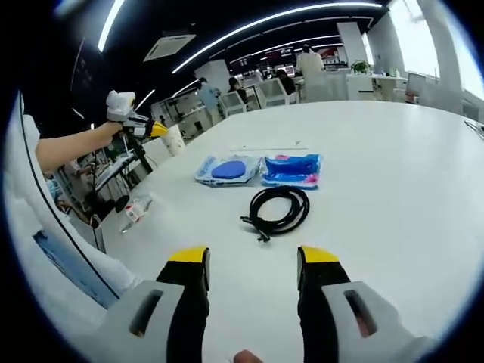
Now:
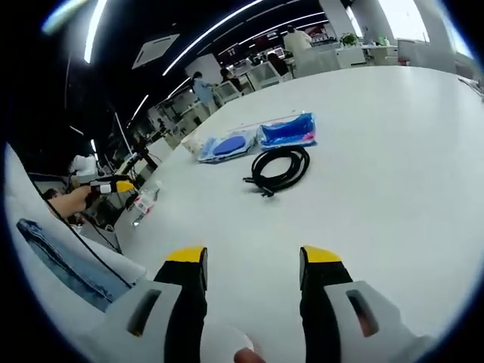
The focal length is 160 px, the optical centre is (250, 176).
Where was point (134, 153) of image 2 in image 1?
[130, 152]
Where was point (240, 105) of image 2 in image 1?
[243, 122]
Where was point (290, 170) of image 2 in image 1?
[288, 216]
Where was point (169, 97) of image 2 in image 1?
[175, 95]
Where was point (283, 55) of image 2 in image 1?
[293, 73]
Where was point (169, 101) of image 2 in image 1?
[173, 100]
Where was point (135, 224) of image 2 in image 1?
[124, 232]
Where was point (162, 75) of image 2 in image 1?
[172, 73]
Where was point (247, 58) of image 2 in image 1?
[257, 70]
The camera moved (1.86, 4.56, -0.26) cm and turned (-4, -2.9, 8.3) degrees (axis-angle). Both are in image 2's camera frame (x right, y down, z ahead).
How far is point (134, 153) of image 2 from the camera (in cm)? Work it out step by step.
Same point in image 1: (130, 152)
Lens distortion: too large to triangulate
Depth by eye: about 65.8 cm
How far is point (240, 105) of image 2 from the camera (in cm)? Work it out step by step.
Same point in image 1: (243, 122)
Lens distortion: too large to triangulate
Depth by eye: about 86.0 cm
